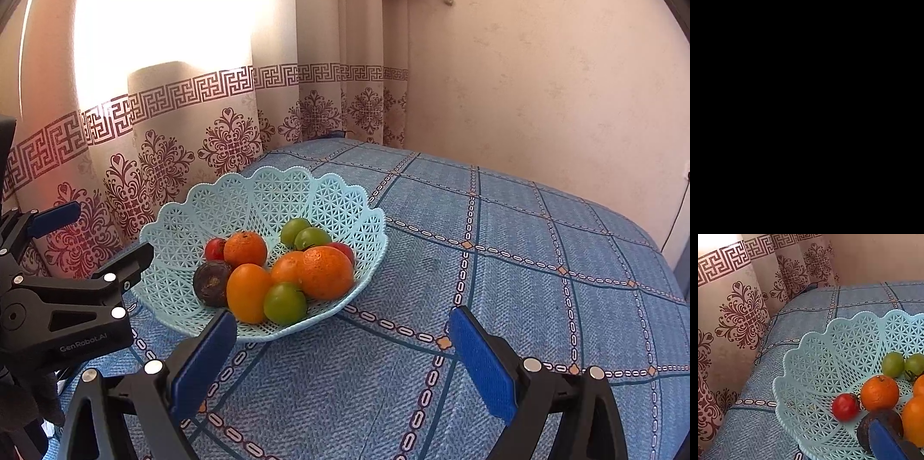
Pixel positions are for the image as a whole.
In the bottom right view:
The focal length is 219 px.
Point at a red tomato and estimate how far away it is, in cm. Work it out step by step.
Pixel: (845, 406)
Endpoints: (844, 393), (847, 422)
Span in pixels = √((847 − 844)² + (422 − 393)²) = 29 px
Actual span ≈ 2.7 cm
Depth = focal length × actual span / span in pixels = 219 × 2.7 / 29 = 20.4 cm
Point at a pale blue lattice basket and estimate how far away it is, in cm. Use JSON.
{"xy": [818, 375], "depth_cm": 23.8}
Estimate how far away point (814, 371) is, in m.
0.24
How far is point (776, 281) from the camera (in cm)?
50.2
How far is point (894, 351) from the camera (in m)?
0.24
